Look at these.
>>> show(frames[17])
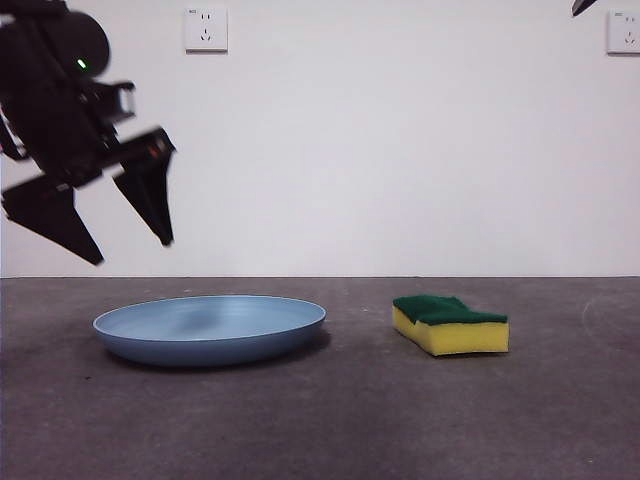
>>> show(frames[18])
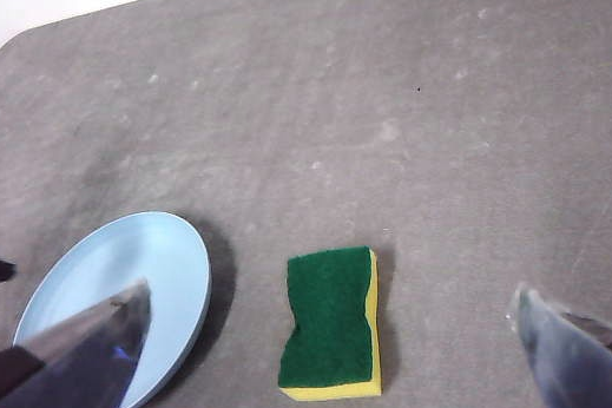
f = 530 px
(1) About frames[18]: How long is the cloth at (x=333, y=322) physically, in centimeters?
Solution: Best guess, 10.4 centimeters.
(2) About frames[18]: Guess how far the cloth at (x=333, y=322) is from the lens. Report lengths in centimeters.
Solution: Approximately 36.7 centimeters.
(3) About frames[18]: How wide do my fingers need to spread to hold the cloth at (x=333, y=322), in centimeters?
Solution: Around 6.0 centimeters, I'd say.
